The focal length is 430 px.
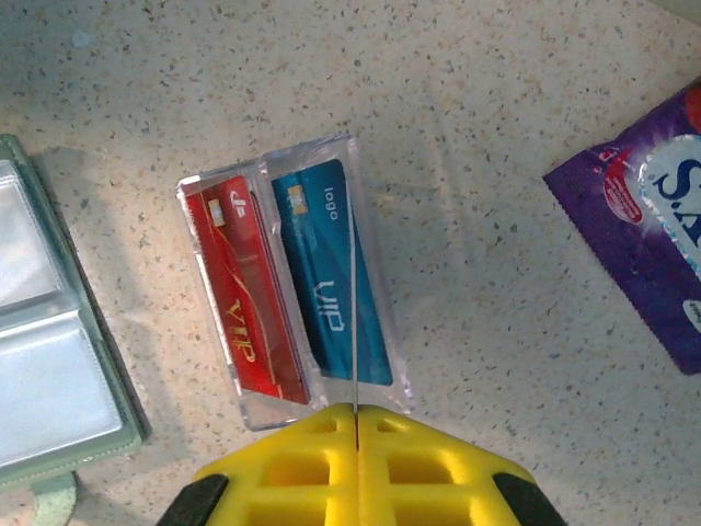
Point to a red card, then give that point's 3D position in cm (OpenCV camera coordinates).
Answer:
[246,296], at (-4.3, 1.2, 17.6)

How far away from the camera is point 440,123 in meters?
0.204

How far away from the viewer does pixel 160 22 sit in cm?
19.1

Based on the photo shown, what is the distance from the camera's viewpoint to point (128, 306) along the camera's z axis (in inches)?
8.16

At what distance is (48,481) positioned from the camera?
215 mm

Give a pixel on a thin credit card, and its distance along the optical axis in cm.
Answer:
(330, 263), 16.1 cm

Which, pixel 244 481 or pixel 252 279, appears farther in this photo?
pixel 252 279

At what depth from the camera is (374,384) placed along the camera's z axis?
165 millimetres

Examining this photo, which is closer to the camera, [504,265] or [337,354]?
[337,354]

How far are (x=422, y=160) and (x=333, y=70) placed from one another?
59mm

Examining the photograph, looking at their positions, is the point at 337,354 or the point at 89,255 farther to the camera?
the point at 89,255

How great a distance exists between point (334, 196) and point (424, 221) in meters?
0.072

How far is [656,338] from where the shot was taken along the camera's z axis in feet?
0.743

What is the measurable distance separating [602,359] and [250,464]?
220 millimetres

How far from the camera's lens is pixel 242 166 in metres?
0.156

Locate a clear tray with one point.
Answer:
(397, 373)

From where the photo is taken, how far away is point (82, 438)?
0.207m

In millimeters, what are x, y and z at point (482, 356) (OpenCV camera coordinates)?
(68, 46, 222)

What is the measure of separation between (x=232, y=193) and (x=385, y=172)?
76 mm

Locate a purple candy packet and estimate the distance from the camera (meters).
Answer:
[646, 252], 0.205 meters

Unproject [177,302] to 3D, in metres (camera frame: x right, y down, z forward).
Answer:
(-0.085, 0.017, 0.208)
